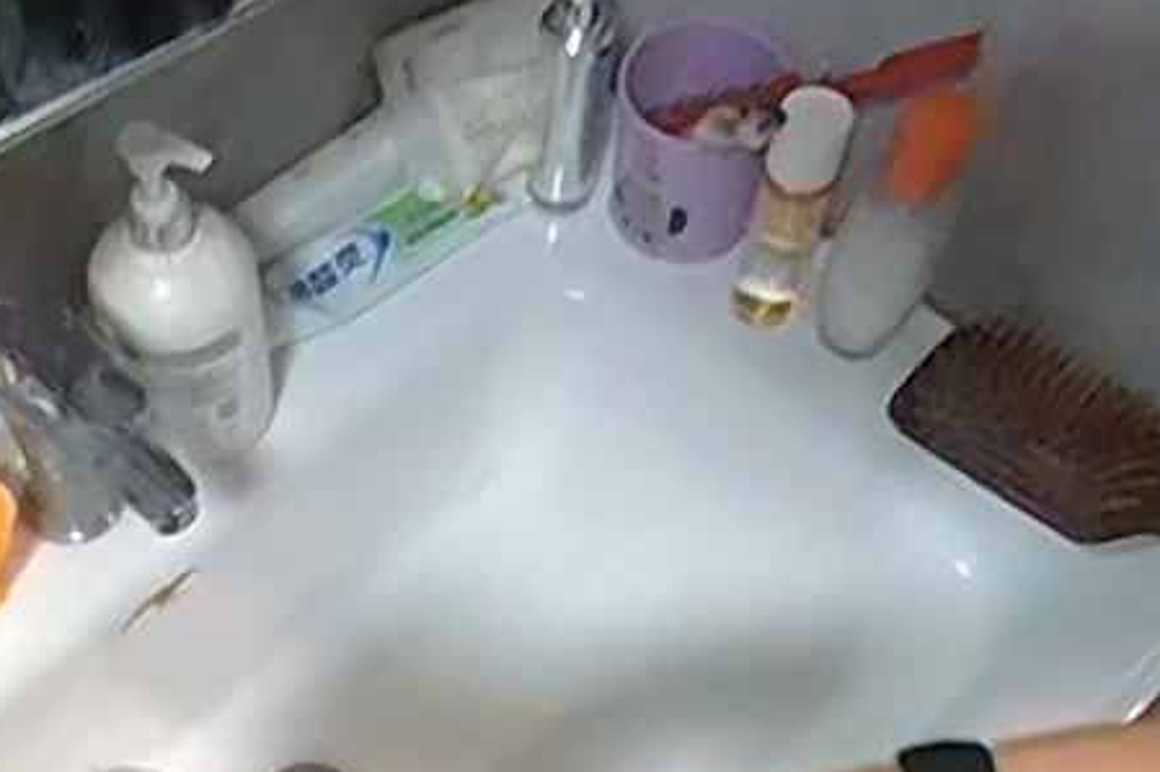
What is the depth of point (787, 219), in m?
0.72
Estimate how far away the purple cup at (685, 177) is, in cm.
77.7
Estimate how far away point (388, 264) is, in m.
0.79
